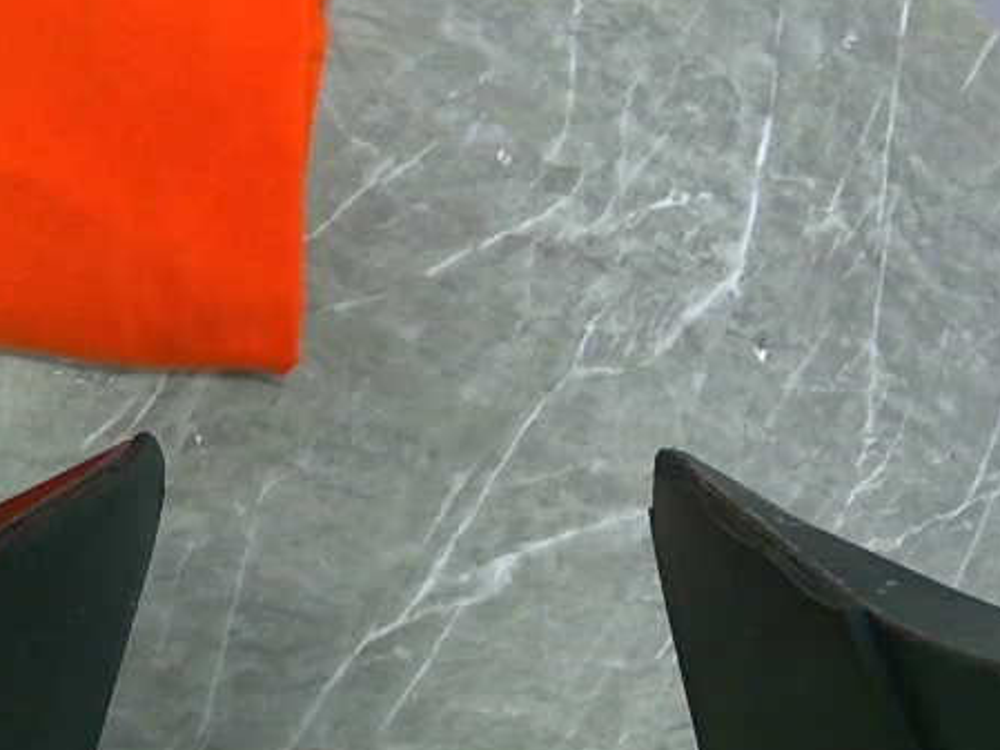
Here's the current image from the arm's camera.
* **the orange t-shirt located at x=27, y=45 horizontal offset from tool tip:** 125 mm left
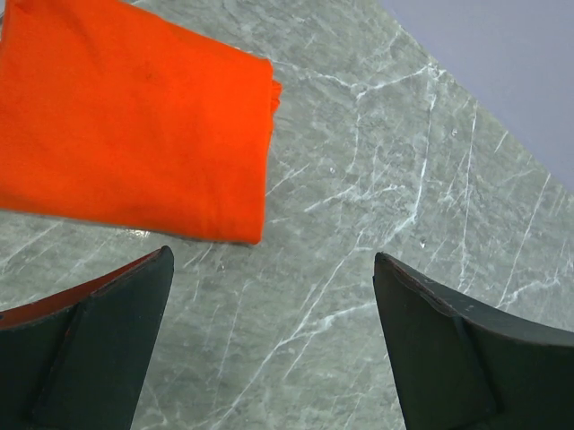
* **the orange t-shirt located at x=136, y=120 horizontal offset from tool tip:** 125 mm left
